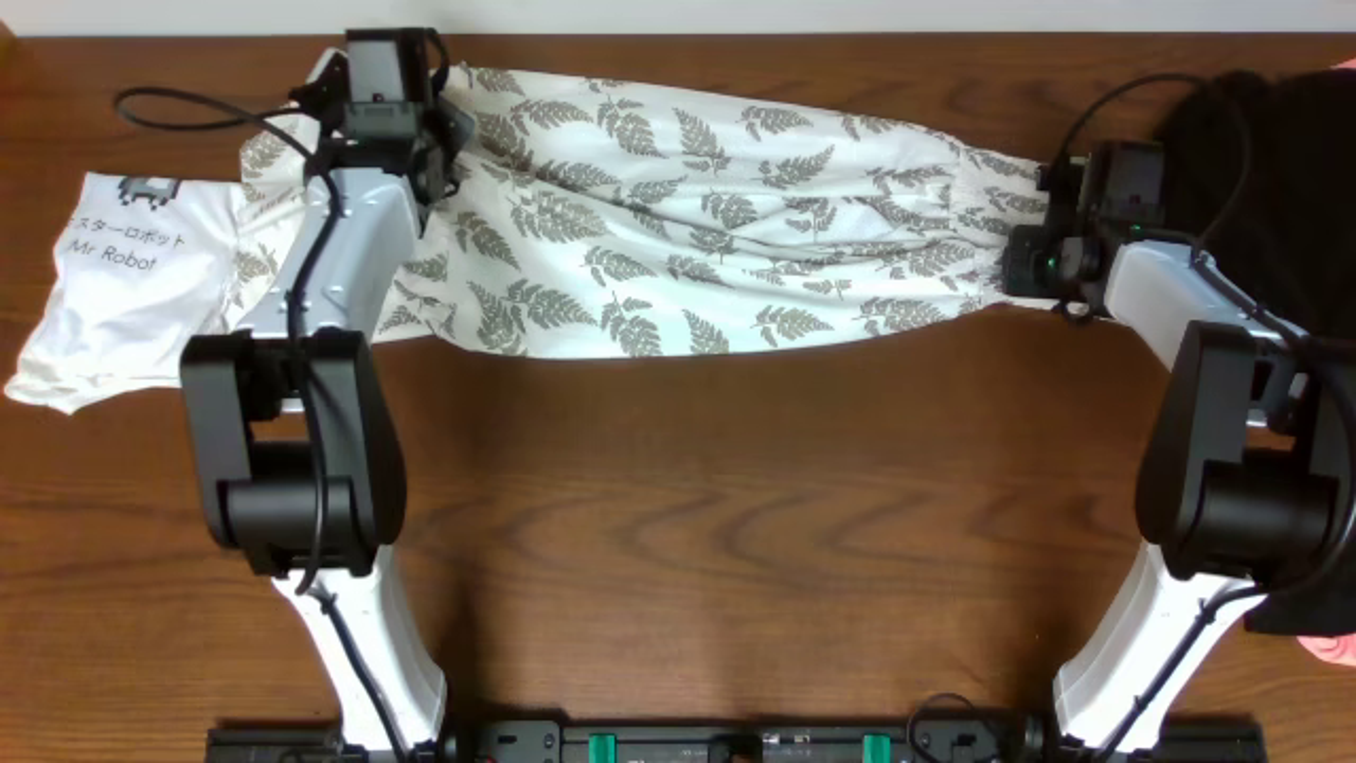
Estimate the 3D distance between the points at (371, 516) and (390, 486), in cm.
3.7
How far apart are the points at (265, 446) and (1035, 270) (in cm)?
67.6
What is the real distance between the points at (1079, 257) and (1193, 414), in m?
0.25
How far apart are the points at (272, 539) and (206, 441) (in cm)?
6.3
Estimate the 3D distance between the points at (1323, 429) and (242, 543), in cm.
58.1
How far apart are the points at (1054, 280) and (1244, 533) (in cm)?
37.9
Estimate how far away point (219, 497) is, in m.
0.51
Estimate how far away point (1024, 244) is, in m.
0.89
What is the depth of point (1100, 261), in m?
0.73
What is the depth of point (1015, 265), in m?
0.89
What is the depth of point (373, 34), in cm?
68.5
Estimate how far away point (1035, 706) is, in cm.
73.7
